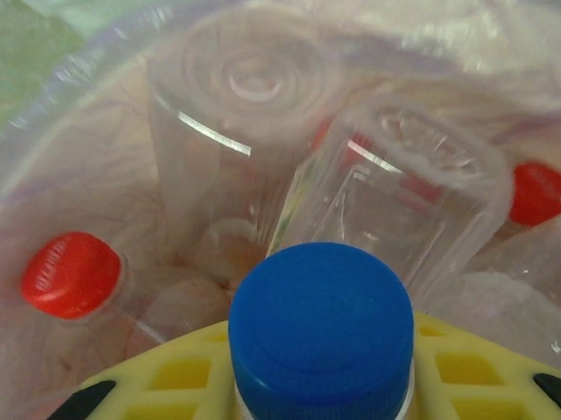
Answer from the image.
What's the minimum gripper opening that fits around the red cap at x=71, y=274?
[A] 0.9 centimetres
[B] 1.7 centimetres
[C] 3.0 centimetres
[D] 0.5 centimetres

[C] 3.0 centimetres

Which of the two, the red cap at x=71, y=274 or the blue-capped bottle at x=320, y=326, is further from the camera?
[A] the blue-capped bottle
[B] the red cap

[B] the red cap

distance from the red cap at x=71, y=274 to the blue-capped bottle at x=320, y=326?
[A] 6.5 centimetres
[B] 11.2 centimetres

[B] 11.2 centimetres

